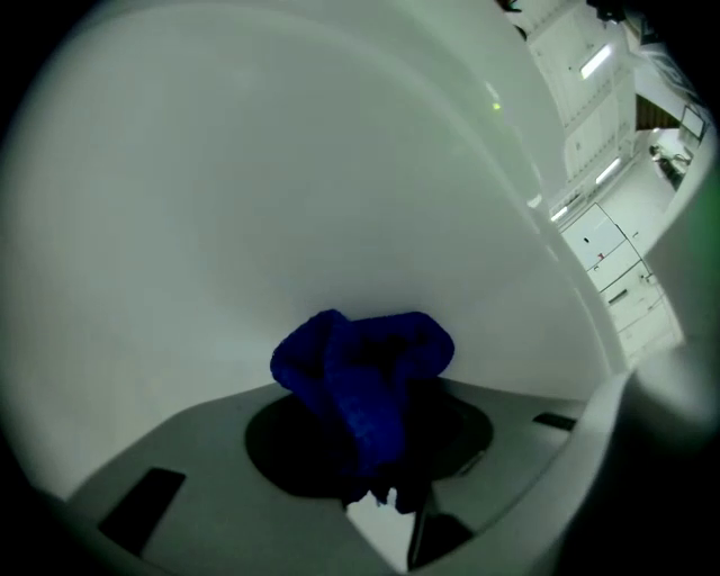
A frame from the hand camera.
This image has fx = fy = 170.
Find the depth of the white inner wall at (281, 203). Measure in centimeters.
8 cm from the camera.
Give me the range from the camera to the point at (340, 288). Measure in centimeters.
The camera is 9 cm from the point at (340, 288).
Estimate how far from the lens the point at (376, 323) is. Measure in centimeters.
The depth is 10 cm.
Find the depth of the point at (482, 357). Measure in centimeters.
10 cm from the camera.
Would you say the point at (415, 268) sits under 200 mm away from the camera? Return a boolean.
True
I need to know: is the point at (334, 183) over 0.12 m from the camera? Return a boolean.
False
